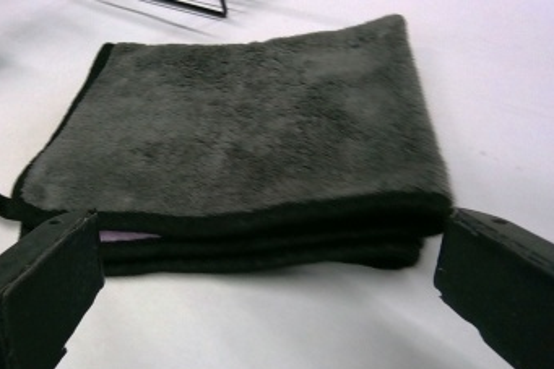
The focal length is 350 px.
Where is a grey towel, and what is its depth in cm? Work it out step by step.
Location: (246, 151)
Opposite edges: (20, 179), (434, 138)
Apparent size = sqrt((434 - 20)^2 + (179 - 138)^2) = 416 px
True size: about 19.9 cm
Distance from the camera = focal length * true size / apparent size = 350 * 19.9 / 416 = 16.7 cm
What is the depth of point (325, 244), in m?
0.14
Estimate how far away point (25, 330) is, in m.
0.06
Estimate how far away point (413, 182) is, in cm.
12.5
